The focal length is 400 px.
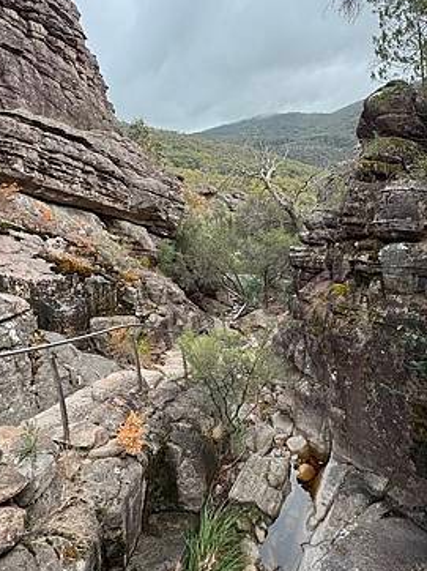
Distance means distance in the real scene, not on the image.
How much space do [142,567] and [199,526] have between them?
1.33m

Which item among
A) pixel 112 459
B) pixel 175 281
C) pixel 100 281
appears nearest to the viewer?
pixel 112 459

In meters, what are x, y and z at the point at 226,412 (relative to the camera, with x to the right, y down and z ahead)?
(0.25, 2.23, 7.86)

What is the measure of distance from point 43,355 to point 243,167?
15944 mm

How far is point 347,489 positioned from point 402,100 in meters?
7.87

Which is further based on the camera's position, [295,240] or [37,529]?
[295,240]

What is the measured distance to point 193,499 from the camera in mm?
6555

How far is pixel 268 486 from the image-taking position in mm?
7866

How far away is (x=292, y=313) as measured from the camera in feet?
37.4

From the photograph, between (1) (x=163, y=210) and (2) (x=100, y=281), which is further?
(1) (x=163, y=210)

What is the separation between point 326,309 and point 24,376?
572 cm

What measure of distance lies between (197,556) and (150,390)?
7.99 feet

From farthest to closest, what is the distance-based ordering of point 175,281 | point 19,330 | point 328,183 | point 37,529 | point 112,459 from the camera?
point 175,281 → point 328,183 → point 19,330 → point 112,459 → point 37,529

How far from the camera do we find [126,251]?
43.3 ft

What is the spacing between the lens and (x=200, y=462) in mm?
6942

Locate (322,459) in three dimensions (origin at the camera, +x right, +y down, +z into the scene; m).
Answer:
(2.25, 3.46, 8.90)

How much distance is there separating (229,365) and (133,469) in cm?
266

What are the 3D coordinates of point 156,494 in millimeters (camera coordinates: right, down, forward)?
(-768, 2808, 6193)

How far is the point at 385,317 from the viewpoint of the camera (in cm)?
707

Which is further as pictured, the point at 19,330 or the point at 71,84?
the point at 71,84

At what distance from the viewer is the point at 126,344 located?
32.9 ft

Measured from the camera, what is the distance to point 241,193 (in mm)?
31713

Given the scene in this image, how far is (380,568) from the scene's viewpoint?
19.2 ft
